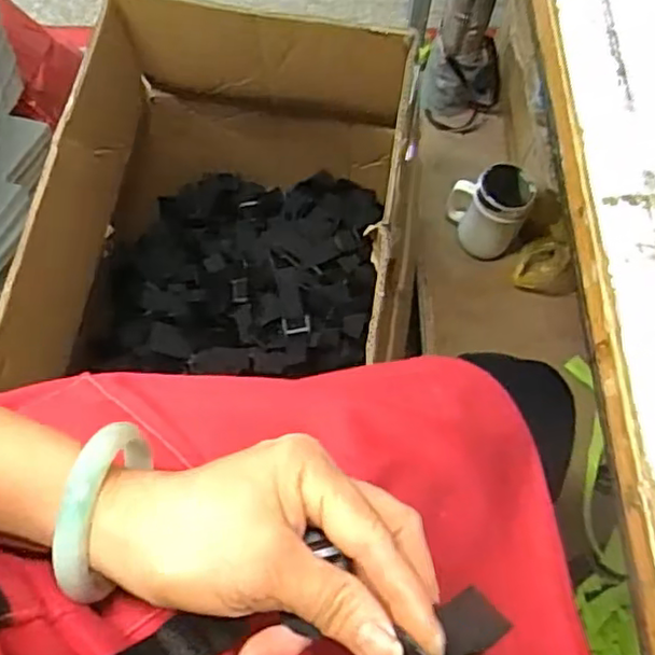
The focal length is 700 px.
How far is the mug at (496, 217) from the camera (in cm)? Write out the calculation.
Edge pixels: (494, 164), (494, 259)
Physical size ≈ 13.5 cm
Apparent size = 259 - 164 = 95 px
Depth = focal length * physical size / apparent size = 700 * 13.5 / 95 = 99.5 cm
